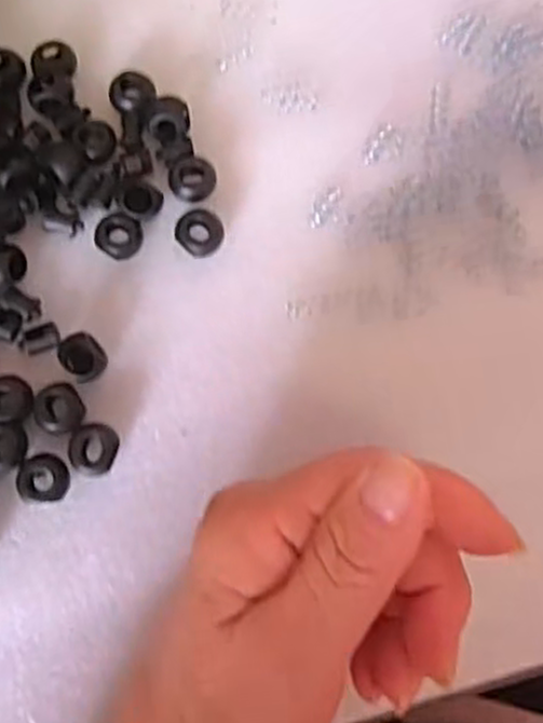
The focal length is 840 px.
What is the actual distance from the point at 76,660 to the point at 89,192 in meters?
0.16

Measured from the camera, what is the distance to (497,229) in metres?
0.31

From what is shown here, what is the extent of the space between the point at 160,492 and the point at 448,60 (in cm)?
19.5

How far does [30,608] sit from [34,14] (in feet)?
0.73

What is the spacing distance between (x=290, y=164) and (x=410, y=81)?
0.06m

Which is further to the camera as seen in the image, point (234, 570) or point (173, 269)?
point (173, 269)

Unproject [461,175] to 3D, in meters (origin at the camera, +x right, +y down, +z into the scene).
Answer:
(0.070, -0.070, 0.311)

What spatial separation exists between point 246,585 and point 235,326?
10.5cm

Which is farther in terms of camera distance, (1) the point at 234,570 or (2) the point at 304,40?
(2) the point at 304,40

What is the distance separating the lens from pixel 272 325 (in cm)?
30.3

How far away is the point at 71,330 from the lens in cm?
30.1

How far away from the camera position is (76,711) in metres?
0.29

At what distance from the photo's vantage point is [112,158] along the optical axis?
306mm

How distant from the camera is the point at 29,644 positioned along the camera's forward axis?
28.9 centimetres

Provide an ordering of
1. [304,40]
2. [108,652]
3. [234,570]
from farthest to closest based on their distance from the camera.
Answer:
[304,40] > [108,652] > [234,570]

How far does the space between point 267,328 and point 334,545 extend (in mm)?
103

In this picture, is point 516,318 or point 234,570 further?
point 516,318

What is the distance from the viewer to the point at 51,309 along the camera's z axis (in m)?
0.30

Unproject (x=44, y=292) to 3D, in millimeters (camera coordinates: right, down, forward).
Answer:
(-84, -26, 302)

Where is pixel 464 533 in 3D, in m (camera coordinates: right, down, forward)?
(0.052, 0.045, 0.243)

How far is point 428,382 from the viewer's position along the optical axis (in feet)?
0.99

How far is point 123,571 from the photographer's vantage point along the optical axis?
29.3 cm

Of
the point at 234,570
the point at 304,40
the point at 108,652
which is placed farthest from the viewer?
the point at 304,40
